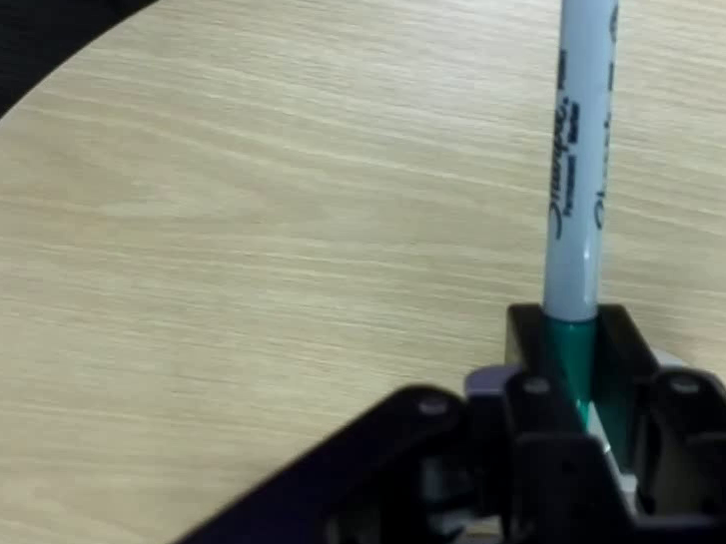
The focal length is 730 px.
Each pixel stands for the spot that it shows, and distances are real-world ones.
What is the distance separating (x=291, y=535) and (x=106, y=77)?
1.326 feet

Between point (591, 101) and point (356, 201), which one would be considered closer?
point (591, 101)

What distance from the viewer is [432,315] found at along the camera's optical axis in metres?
0.443

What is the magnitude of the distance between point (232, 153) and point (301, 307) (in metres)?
0.101

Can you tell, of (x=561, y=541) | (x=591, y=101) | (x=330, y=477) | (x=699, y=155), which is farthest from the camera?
(x=699, y=155)

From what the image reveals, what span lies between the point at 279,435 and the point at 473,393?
0.361m

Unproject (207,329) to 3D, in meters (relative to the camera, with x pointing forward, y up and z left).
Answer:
(0.467, -0.036, 0.096)

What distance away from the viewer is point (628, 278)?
16.56 inches

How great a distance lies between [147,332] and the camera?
474 millimetres

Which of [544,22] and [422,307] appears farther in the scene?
[422,307]

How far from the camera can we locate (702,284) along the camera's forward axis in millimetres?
415

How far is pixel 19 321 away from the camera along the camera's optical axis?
0.486 m

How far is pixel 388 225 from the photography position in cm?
43.5

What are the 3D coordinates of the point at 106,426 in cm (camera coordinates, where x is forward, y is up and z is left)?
(49.4, -10.1, 16.5)

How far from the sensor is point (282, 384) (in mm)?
469

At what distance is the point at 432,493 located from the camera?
120 millimetres

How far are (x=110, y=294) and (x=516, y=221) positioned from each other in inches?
10.00

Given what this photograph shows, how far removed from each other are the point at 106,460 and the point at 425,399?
43.2 cm

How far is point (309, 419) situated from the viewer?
47.2 cm

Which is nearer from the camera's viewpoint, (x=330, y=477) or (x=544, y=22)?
(x=330, y=477)

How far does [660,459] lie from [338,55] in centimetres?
34.2

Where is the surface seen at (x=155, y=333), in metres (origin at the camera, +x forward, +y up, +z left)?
(0.473, -0.039, 0.129)

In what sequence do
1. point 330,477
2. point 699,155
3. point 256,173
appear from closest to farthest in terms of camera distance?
point 330,477 < point 699,155 < point 256,173
